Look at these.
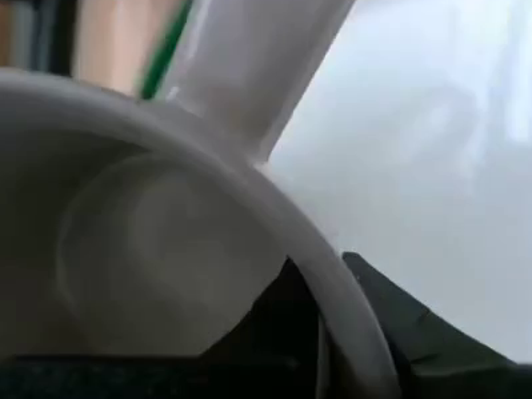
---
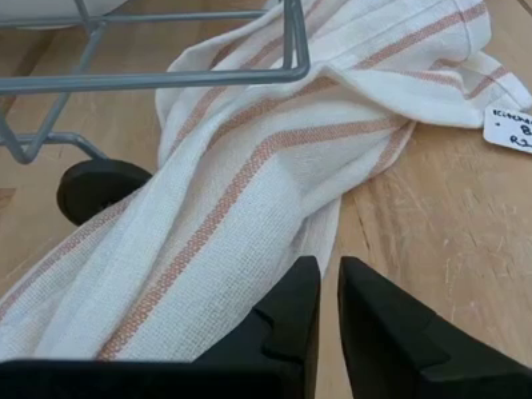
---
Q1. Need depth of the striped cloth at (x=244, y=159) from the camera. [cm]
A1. 17.3 cm.

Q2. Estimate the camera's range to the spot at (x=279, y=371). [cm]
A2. 3.6 cm.

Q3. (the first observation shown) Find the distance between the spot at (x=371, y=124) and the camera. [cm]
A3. 20.7 cm.

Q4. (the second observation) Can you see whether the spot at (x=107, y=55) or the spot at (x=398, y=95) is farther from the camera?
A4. The spot at (x=107, y=55).

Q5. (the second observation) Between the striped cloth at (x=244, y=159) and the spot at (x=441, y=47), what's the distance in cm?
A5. 15.7 cm.

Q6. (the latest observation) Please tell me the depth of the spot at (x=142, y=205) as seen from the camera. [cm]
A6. 15.3 cm.

